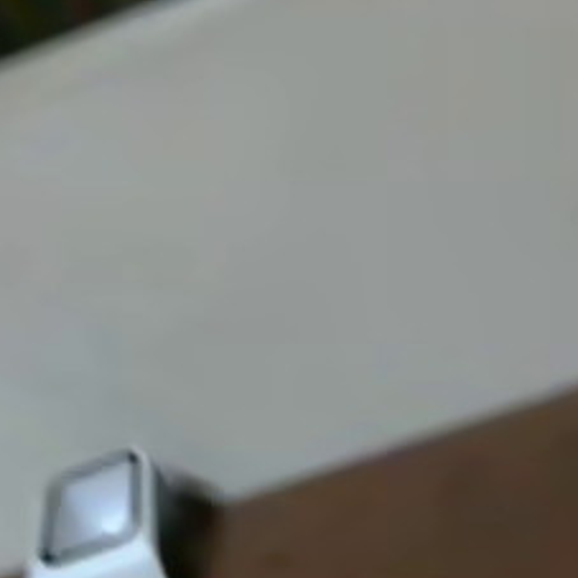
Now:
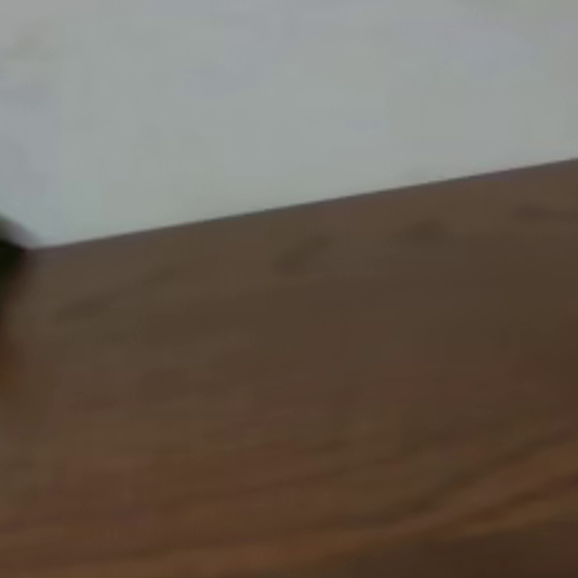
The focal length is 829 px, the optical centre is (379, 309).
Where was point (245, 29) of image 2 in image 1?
[384, 285]
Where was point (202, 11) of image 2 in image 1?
[345, 278]
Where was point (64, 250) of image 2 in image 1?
[251, 502]
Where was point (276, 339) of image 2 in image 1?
[456, 575]
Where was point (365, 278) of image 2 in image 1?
[529, 499]
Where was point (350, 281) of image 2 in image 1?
[515, 504]
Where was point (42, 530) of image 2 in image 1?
out of view
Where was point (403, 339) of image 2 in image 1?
[576, 562]
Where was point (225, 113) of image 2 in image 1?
[376, 358]
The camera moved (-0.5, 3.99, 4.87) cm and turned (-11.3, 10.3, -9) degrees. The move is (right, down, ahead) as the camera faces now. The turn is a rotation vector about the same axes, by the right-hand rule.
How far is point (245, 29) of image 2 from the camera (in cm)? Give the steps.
Same point in image 1: (384, 285)
Lens distortion: small
With the camera's turn undone = (384, 285) rotated by (11.3, -10.3, 9) degrees = (249, 106)
Disparity in y = 106 - 29 = 77 px
Pixels from centre = 106 - 309 = -203 px
Depth = (focal length * move down - pixels from centre * move ahead) / disparity = (829 * 3.99 - (-203) * 4.87) / 77 = (3307.71 - (-988.61)) / 77 = 4296.32 / 77 = 55.8 cm
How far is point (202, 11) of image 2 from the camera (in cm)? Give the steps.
Same point in image 1: (345, 278)
Lens distortion: small
With the camera's turn undone = (345, 278) rotated by (11.3, -10.3, 9) degrees = (209, 91)
Disparity in y = 91 - 11 = 80 px
Pixels from centre = 91 - 309 = -218 px
Depth = (focal length * move down - pixels from centre * move ahead) / disparity = (829 * 3.99 - (-218) * 4.87) / 80 = (3307.71 - (-1061.66)) / 80 = 4369.37 / 80 = 54.6 cm
